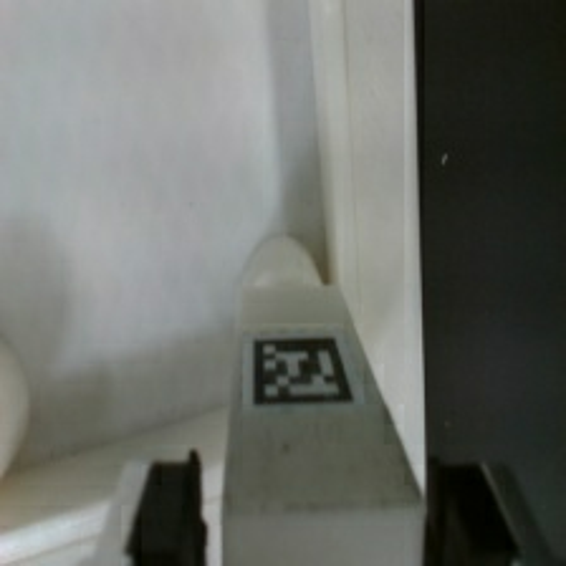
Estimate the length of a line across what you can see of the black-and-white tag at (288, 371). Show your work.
Actual size ≈ 2.0 cm
Endpoints: (253, 371), (342, 371)
Apparent size = 342 − 253 = 89 px
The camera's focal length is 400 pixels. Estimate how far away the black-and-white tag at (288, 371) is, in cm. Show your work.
Depth = focal length × actual size ÷ apparent size = 400 × 2.0 ÷ 89 = 9.0 cm
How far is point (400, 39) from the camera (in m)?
0.120
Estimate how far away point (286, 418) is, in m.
0.077
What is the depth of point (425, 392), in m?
0.172
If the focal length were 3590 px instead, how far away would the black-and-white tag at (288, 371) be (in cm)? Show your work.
Depth = focal length × actual size ÷ apparent size = 3590 × 2.0 ÷ 89 = 80.7 cm
